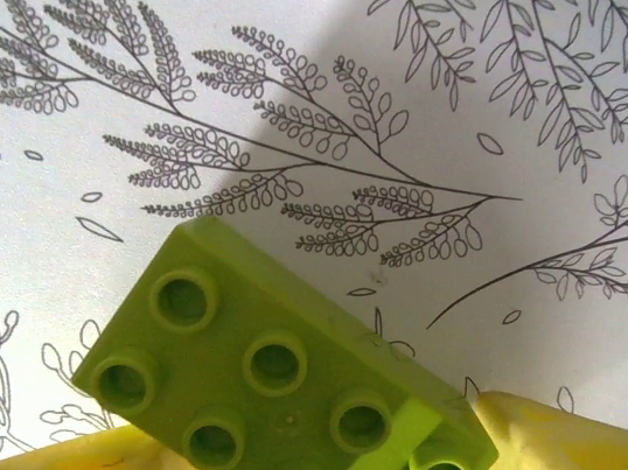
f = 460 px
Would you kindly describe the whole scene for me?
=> A chunky plastic toy brick with round hollow studs sits in front of a pale surface decorated with dark line drawings of leafy branches. Parts of something else show along the bottom edge, on either side of the brick, and are probably the gripper's fingers.
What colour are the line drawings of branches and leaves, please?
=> The line drawings are dark grey or black.
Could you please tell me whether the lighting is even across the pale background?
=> No, it's partly in shadow.
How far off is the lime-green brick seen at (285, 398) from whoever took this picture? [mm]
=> 67 millimetres.
